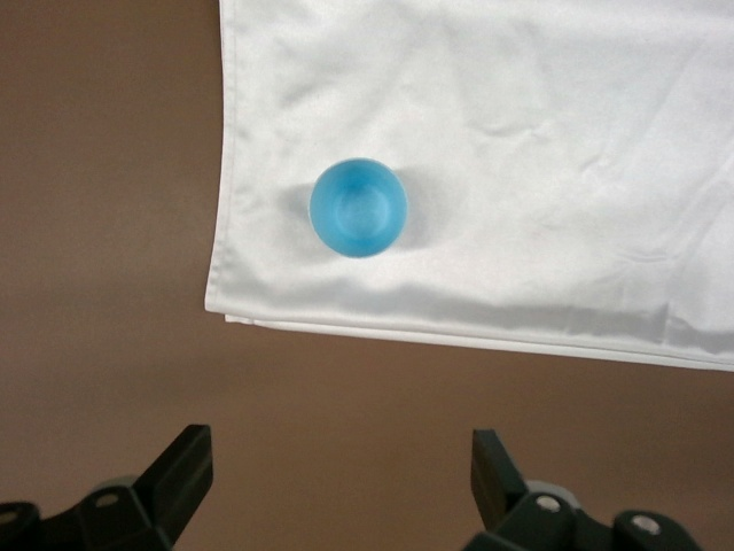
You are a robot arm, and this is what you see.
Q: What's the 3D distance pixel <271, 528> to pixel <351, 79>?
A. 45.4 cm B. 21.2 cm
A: A.
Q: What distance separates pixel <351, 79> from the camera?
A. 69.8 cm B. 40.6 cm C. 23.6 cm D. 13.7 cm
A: B.
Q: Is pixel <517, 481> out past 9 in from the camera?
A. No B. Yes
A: A.
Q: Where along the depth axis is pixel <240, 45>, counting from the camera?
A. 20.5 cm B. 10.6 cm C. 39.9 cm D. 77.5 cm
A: C.
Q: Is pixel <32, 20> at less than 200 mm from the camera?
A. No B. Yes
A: A.
